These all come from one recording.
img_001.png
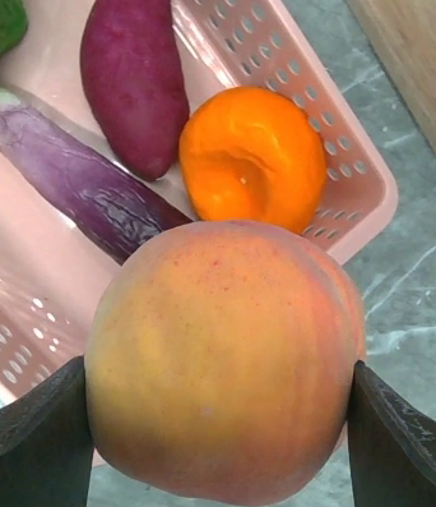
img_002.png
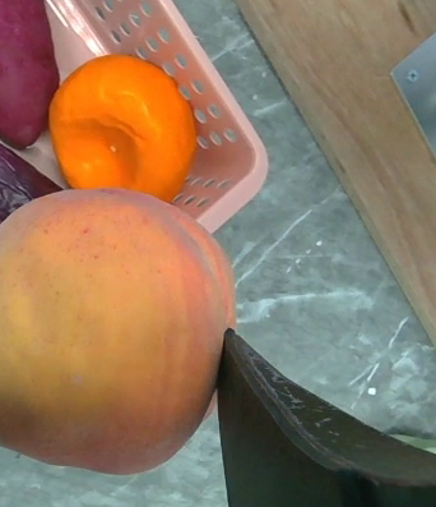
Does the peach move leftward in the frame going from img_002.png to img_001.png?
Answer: No.
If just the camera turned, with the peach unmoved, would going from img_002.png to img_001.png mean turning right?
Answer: No.
